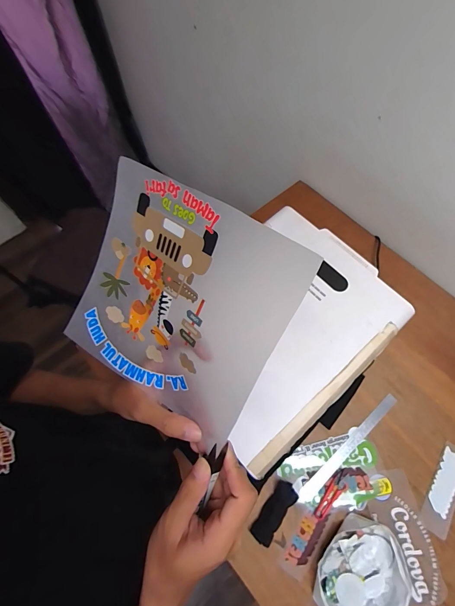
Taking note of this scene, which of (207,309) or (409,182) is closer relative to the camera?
(207,309)

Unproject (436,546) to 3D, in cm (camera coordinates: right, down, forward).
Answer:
(45.0, 52.7, 65.1)

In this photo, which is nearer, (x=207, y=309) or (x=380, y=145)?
(x=207, y=309)

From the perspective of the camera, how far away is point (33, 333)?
1.588 meters

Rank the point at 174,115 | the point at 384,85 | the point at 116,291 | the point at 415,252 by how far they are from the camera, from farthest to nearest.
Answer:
1. the point at 415,252
2. the point at 174,115
3. the point at 384,85
4. the point at 116,291

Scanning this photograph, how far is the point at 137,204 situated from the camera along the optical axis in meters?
0.280

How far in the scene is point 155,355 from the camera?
29.5cm

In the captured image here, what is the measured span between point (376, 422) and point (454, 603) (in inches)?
13.98

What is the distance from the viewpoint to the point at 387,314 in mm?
671

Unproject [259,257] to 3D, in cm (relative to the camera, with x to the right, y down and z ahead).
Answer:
(2.3, -3.2, 21.3)

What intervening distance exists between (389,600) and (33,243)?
2.007 metres

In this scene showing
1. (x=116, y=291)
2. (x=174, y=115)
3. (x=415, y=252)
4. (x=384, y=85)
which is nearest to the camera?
(x=116, y=291)

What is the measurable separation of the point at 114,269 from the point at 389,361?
771mm

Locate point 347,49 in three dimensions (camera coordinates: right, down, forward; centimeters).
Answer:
(20.4, -43.4, 51.5)

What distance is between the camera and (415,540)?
0.660 metres

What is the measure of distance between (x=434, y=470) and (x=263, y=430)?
18.12 inches

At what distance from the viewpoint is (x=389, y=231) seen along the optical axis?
92.2 centimetres

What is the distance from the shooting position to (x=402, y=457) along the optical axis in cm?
72.2

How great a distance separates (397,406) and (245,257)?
752mm

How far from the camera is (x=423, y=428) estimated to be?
2.456 ft

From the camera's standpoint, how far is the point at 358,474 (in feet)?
2.318

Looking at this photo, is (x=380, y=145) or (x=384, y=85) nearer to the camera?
(x=384, y=85)

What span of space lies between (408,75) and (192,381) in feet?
2.144
